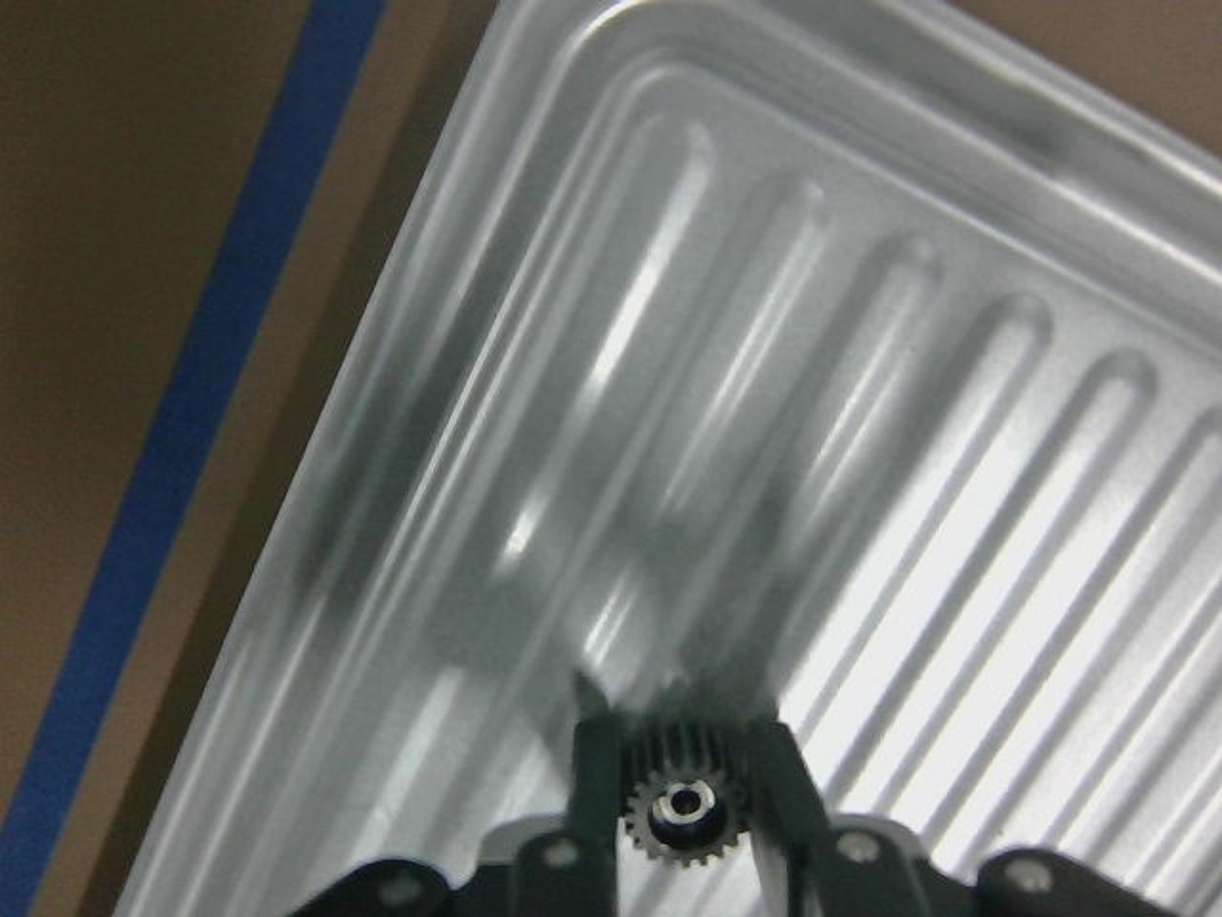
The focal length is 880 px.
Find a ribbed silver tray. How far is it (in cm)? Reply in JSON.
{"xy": [783, 371], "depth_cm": 13.9}
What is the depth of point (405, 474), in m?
0.142
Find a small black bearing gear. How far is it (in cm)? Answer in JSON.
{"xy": [684, 807], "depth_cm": 14.9}
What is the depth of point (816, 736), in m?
0.153
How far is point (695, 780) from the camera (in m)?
0.144
